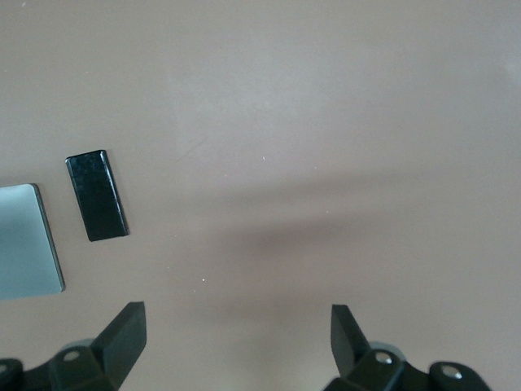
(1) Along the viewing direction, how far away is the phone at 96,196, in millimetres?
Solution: 559 mm from the camera.
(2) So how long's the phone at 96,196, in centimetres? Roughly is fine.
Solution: It's 16 cm long.
